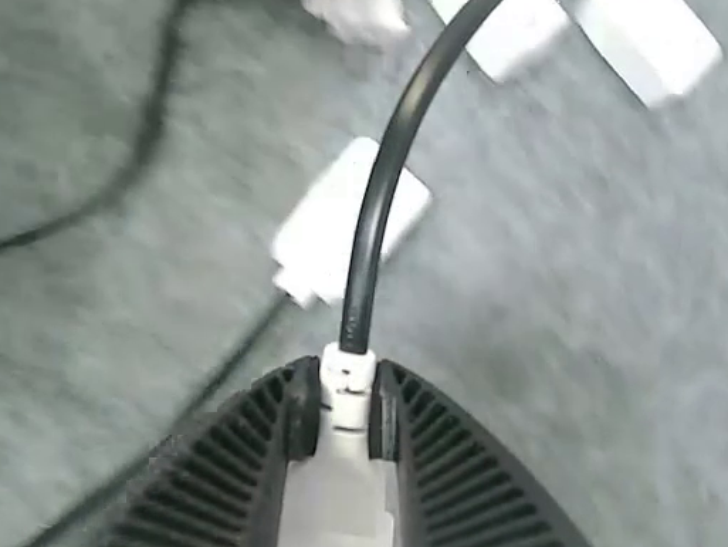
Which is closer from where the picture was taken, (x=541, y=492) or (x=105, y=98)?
(x=541, y=492)

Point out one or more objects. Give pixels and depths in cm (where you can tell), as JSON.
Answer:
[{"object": "white outlet socket", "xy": [349, 219]}, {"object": "white two-prong plug", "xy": [335, 490], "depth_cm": 12.4}]

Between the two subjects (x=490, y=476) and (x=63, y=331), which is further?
(x=63, y=331)

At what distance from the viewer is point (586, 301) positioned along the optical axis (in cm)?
24.2

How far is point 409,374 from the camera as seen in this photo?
121 mm

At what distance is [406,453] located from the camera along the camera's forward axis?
103 mm

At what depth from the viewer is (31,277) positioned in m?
0.204

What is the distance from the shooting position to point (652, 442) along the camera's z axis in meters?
0.241

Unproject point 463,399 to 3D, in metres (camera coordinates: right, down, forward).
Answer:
(0.036, 0.045, 0.228)

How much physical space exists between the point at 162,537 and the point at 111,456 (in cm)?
13.5

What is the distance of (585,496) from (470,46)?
6.72 inches

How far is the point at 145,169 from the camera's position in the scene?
0.214 m

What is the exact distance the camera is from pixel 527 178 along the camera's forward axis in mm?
241

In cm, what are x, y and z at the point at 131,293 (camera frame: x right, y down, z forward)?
(-7.5, 0.6, 21.0)

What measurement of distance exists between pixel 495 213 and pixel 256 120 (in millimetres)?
93

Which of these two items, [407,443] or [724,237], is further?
[724,237]

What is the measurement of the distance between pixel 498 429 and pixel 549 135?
0.113m

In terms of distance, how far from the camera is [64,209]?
208 mm
